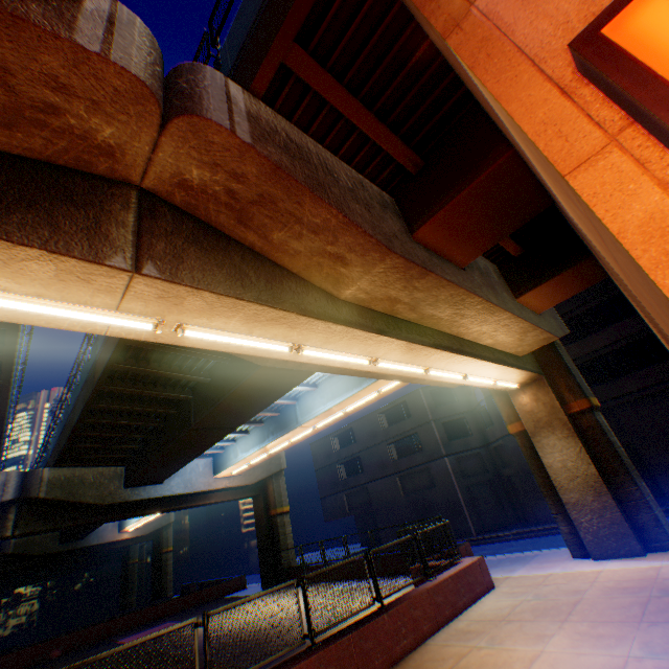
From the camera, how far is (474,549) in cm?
2069

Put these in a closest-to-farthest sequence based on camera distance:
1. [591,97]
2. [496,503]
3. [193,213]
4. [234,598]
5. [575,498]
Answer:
[591,97], [193,213], [575,498], [234,598], [496,503]

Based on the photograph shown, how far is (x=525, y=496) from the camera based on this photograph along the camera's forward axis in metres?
23.9

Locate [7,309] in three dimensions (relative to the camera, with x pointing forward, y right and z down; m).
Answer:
(4.01, -3.92, -0.29)

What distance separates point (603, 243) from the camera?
217 centimetres

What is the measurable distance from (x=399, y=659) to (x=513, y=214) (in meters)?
10.4

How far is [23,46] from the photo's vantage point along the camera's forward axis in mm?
3012

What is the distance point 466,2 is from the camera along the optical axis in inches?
87.1

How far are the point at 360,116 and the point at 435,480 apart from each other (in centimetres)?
2829

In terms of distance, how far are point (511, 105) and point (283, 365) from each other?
7376 millimetres

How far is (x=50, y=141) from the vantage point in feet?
12.3

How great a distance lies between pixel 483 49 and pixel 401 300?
521cm

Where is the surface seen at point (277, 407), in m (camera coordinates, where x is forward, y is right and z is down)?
(18.83, -3.21, 4.09)

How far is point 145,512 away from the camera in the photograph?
68.8ft

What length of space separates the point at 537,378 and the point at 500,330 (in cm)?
508

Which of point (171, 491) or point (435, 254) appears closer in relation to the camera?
point (435, 254)

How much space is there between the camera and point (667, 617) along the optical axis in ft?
21.8

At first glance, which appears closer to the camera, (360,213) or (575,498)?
(360,213)

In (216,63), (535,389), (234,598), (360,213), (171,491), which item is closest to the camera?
(360,213)

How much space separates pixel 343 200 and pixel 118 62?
3.16 metres

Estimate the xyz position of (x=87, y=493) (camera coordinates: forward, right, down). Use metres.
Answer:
(18.53, -13.70, 8.83)

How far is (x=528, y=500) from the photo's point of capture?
23141 mm

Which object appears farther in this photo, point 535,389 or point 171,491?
point 171,491
